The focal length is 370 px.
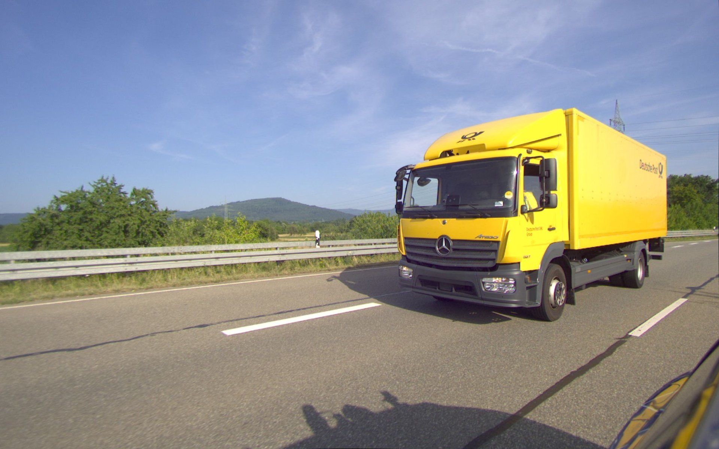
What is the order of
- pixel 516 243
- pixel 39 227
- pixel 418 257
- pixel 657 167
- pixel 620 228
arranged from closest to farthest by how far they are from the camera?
pixel 516 243
pixel 418 257
pixel 620 228
pixel 657 167
pixel 39 227

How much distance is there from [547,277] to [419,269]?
208 centimetres

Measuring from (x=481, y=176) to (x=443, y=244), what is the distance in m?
1.85

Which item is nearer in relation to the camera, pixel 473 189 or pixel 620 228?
pixel 473 189

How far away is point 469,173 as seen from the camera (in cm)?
750

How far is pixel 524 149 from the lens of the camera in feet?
18.0

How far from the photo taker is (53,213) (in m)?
35.3

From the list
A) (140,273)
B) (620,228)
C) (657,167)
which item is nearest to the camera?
(620,228)

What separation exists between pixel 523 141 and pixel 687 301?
4749 mm

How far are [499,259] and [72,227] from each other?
135 ft

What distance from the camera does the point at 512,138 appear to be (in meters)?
5.74

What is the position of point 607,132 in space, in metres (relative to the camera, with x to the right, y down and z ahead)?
(4.75, -1.59, 6.99)

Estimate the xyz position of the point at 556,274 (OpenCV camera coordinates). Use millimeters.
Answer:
(3141, 820, 5777)

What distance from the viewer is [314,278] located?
32.4ft

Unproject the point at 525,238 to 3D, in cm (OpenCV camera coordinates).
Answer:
(238, 24, 519)

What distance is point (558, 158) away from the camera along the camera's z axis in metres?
5.15

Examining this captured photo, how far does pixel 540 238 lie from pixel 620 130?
3637 millimetres

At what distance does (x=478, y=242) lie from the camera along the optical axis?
561 cm

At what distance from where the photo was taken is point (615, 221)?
7.23m

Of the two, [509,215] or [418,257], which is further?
[418,257]

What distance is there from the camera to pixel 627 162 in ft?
25.8

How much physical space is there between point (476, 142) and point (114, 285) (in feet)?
26.9

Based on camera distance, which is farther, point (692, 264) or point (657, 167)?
point (692, 264)
